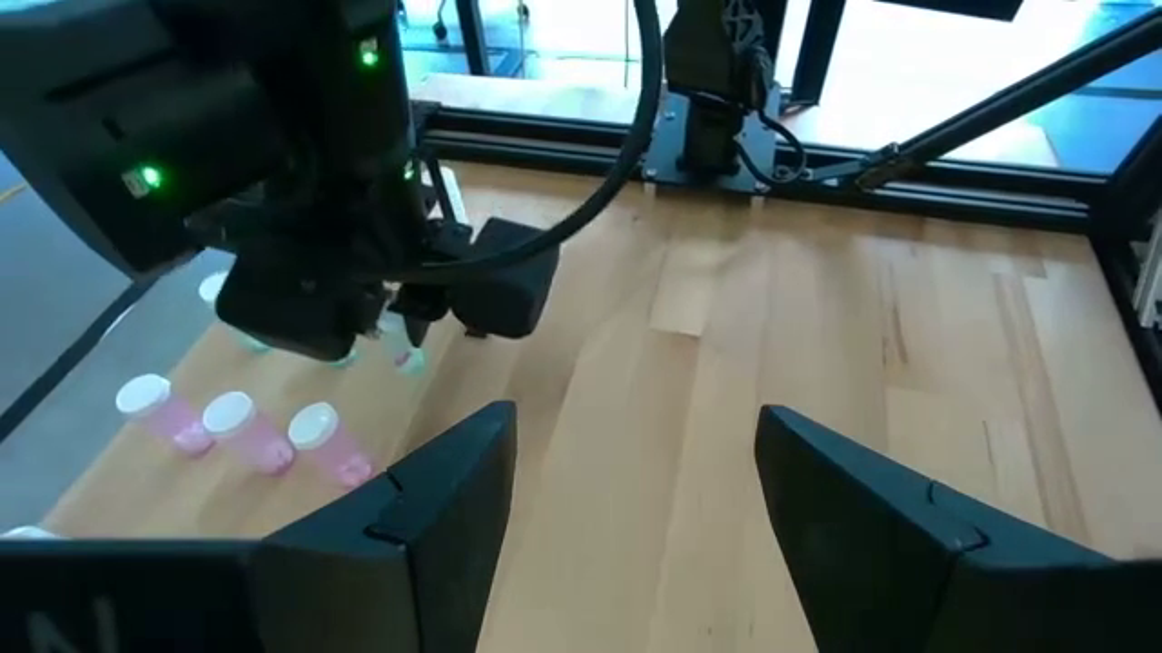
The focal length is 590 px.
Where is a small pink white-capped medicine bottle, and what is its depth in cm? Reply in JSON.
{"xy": [324, 443], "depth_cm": 32.1}
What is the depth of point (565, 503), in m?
0.400
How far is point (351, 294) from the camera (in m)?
0.248
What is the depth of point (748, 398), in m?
0.445
